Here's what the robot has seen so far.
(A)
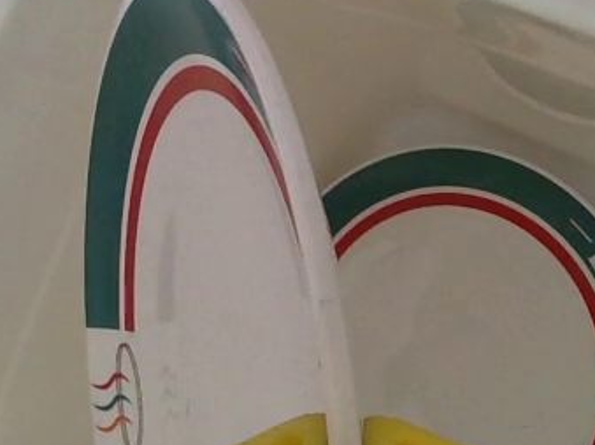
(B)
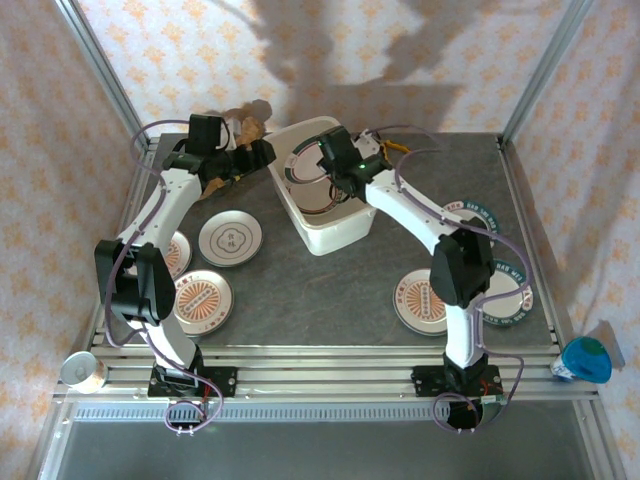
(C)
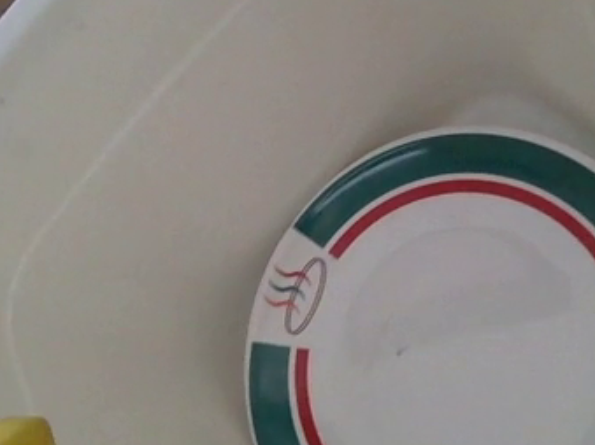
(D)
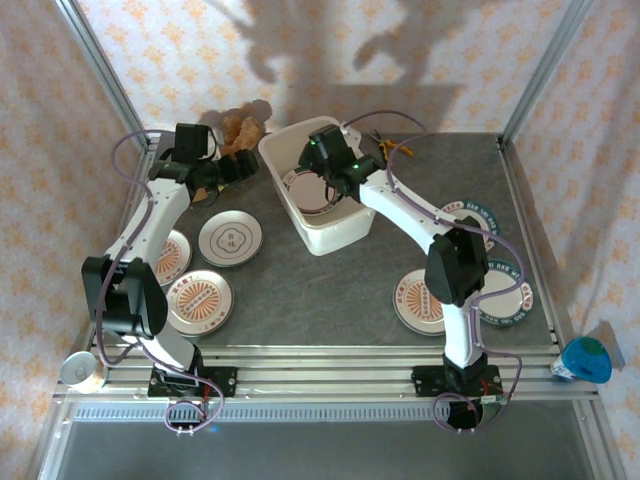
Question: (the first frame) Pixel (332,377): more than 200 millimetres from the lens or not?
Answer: No

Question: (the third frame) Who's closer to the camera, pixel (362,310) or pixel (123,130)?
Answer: Pixel (123,130)

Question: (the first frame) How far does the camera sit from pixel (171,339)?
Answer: Approx. 181 millimetres

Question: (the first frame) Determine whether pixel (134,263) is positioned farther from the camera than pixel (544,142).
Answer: No

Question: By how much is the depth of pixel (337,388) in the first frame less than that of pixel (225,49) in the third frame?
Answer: 147 millimetres

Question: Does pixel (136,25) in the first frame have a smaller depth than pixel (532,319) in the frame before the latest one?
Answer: Yes

